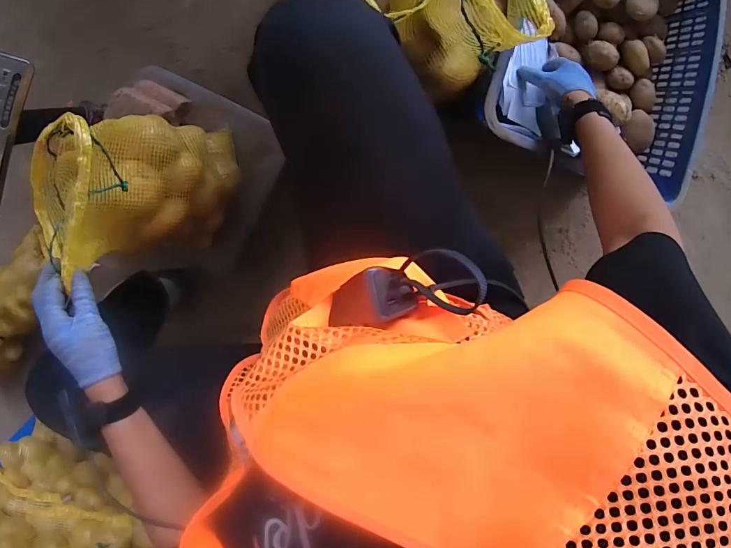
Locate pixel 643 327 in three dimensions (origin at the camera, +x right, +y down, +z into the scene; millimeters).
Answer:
(129, 26, 168)

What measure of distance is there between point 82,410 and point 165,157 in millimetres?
318

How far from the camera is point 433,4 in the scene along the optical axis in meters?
0.43

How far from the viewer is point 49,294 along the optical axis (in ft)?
1.16

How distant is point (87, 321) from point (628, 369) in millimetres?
445

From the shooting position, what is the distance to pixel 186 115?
2.234 feet

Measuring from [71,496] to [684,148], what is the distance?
1.17 metres

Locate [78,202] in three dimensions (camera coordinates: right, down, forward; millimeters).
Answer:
(-273, -65, 338)

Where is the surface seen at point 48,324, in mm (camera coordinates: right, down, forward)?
(-324, 57, 351)

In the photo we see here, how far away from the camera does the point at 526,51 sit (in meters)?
0.56

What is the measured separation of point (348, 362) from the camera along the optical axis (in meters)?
0.25

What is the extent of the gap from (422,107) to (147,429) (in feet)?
1.38

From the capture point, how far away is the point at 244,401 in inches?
11.30

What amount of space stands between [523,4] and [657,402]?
451mm

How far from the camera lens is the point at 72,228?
0.34 metres

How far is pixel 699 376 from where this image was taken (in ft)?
0.49

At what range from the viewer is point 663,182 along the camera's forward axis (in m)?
0.55
